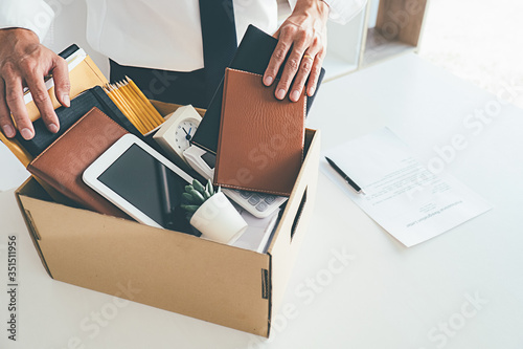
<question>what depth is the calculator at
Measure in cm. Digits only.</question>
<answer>83.9</answer>
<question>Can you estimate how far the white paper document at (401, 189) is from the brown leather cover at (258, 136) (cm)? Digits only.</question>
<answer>30.7</answer>
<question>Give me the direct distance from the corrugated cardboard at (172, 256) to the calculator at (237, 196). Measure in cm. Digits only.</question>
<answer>14.7</answer>
